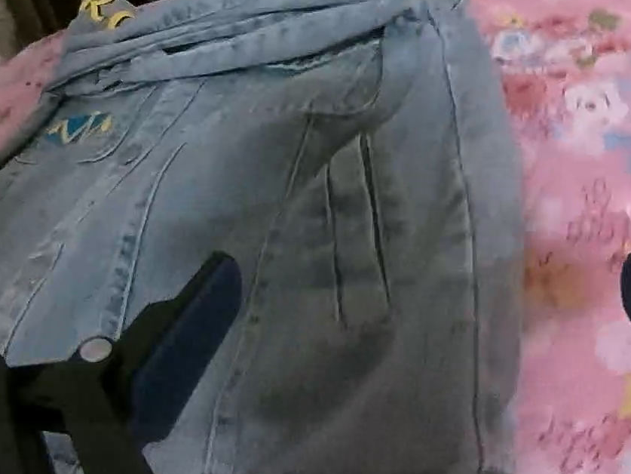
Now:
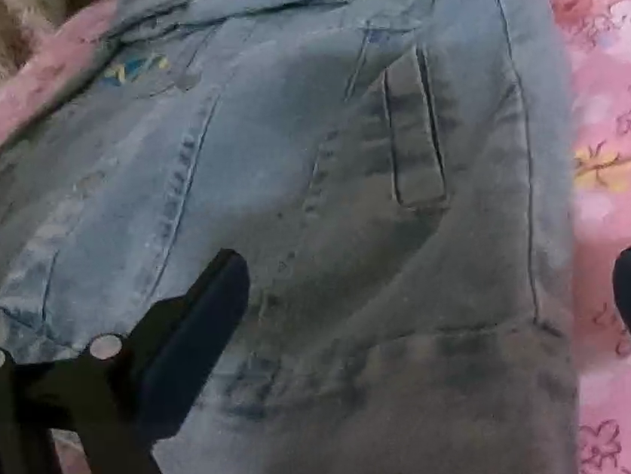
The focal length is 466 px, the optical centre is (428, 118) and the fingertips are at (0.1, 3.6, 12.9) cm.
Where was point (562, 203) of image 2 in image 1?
[508, 336]
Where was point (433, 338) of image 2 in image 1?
out of view
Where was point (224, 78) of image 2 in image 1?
[166, 154]
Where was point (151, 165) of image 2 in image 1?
[94, 258]
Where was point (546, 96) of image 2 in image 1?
[495, 207]
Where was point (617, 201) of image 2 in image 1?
[565, 318]
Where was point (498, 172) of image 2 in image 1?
[444, 303]
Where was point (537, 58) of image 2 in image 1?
[486, 158]
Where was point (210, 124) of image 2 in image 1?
[152, 212]
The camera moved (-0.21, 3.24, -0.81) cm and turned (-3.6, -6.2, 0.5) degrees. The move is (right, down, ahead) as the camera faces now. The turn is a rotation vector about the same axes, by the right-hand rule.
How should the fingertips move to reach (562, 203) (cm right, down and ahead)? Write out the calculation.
Match in image 1: (508, 336)
Lens distortion: too large to triangulate
Depth by eye ~ 13.8 cm
Right of the camera ~ 4.1 cm
Down from the camera ~ 2.6 cm
Offset = (right, down, depth) - fingertips = (4.1, 2.6, 13.8) - (0.1, 3.6, 12.9) = (4.0, -1.0, 0.9) cm
Between the fingers? maybe
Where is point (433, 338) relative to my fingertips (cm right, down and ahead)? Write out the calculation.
Match in image 1: out of view, so can't triangulate
Depth by eye ~ 11.0 cm
Right of the camera ~ 0.1 cm
Down from the camera ~ 5.7 cm
Offset = (right, down, depth) - fingertips = (0.1, 5.7, 11.0) - (0.1, 3.6, 12.9) = (0.0, 2.1, -1.9) cm
Between the fingers? maybe
